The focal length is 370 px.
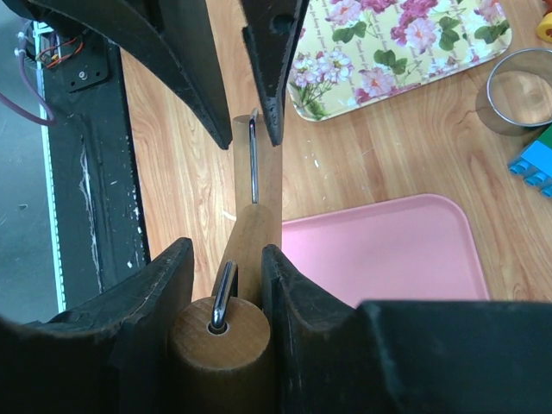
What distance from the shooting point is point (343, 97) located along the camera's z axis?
0.403 m

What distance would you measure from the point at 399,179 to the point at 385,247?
0.227ft

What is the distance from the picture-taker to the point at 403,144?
388 mm

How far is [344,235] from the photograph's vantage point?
1.263 feet

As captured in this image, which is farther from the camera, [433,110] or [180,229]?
[180,229]

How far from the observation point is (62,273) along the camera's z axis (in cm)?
44.1

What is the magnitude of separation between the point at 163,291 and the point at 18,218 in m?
0.485

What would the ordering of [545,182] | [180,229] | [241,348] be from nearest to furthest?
1. [241,348]
2. [545,182]
3. [180,229]

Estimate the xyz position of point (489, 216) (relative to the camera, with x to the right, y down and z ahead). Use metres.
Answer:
(0.199, 0.008, 0.365)

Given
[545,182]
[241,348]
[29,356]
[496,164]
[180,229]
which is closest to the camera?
[29,356]

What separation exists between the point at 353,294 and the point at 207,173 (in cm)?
20.6

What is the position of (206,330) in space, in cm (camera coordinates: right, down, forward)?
(-1.9, 3.4, 10.0)

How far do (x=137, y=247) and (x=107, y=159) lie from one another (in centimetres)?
12.1

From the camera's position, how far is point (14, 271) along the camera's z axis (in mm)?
456

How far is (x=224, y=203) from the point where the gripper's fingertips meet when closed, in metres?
0.272

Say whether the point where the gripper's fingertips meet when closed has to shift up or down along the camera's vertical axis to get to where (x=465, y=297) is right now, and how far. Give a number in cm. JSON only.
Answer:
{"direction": "down", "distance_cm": 6.6}

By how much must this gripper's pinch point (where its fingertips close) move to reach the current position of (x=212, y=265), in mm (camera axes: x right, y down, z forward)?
(-51, 48, 262)

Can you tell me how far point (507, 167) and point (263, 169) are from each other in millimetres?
276

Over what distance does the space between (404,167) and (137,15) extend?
326 millimetres

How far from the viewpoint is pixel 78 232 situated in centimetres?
44.5

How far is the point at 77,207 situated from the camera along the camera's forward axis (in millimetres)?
450

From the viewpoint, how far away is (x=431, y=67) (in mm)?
390

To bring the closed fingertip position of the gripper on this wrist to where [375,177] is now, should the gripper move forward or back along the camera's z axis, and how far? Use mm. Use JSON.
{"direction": "forward", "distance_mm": 241}

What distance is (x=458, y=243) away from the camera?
1.199 feet

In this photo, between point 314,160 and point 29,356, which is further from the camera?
point 314,160

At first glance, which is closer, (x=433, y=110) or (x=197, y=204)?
(x=433, y=110)

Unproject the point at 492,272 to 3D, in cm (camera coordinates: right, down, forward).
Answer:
(19.8, 6.1, 35.9)
